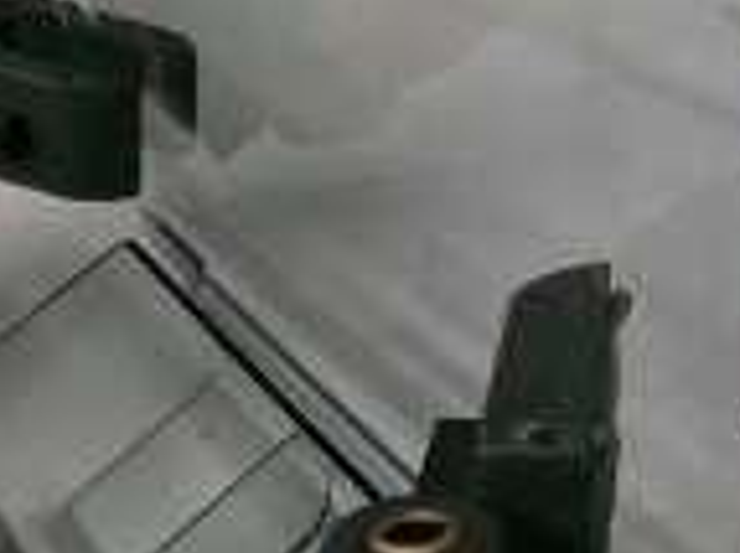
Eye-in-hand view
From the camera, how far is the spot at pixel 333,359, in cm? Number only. 20.0
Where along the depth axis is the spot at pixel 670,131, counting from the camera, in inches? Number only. 3.2
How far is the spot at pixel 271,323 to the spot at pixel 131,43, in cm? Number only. 6.0
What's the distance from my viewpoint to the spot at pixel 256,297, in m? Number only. 0.221
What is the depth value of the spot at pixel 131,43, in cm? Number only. 22.6
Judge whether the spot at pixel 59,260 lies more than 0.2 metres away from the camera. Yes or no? Yes.
